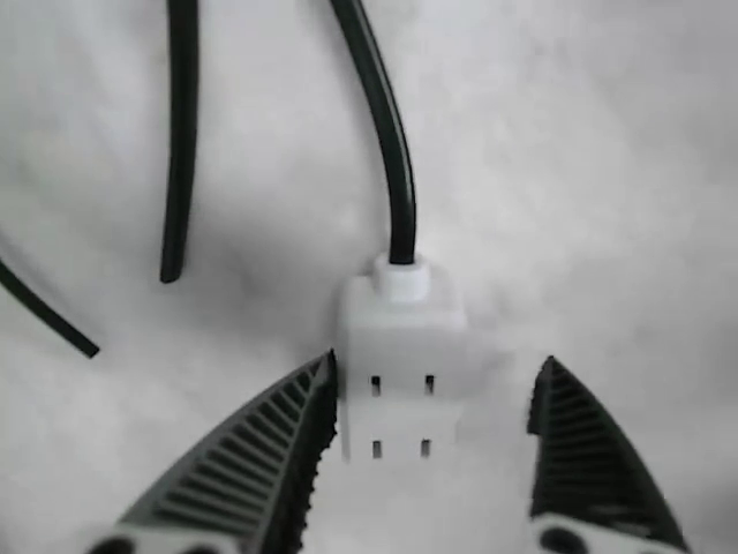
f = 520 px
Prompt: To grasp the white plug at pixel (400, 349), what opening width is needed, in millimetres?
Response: My estimate is 29 mm.

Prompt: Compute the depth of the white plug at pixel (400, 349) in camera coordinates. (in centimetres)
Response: It's about 11.4 cm away.

